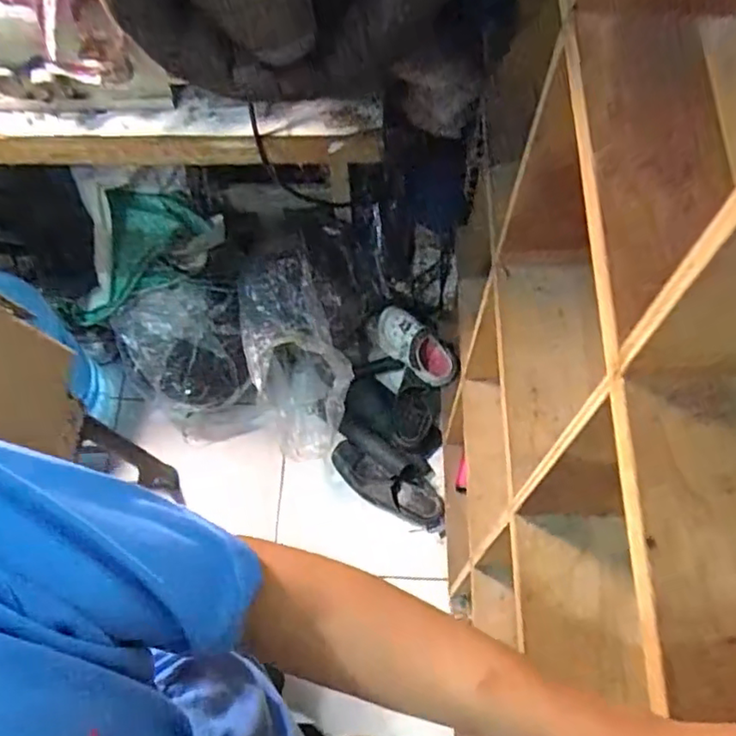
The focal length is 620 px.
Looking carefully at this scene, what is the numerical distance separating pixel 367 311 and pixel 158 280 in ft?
1.46

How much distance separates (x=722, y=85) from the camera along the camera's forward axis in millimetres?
482

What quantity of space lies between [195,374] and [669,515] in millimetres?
1124

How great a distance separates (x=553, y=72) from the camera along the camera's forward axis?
0.64 meters

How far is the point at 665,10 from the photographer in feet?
1.93

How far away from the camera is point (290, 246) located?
54.35 inches

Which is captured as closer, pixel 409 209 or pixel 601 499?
pixel 601 499

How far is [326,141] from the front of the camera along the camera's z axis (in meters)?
0.88

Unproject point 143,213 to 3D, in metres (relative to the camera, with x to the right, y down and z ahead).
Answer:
(-0.454, -0.295, 1.354)

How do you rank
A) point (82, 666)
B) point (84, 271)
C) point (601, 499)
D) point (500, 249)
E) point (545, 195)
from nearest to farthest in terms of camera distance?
point (82, 666) < point (601, 499) < point (545, 195) < point (500, 249) < point (84, 271)

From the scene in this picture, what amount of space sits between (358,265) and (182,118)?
0.56 metres

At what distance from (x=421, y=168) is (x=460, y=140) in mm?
96

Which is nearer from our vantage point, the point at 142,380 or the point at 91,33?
the point at 91,33

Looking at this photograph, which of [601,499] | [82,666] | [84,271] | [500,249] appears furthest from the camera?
[84,271]

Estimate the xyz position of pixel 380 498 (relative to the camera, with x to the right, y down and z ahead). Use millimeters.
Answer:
(28, 307, 1387)

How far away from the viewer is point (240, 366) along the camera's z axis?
1389mm

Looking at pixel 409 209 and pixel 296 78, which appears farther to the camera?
pixel 409 209

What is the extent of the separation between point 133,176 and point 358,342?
0.56 meters

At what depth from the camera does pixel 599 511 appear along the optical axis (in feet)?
2.20

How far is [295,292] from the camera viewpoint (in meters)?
1.28

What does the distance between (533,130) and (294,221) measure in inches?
35.23

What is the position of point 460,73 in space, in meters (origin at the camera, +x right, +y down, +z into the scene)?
(0.155, -0.470, 1.134)

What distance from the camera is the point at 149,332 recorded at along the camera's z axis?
4.299 ft
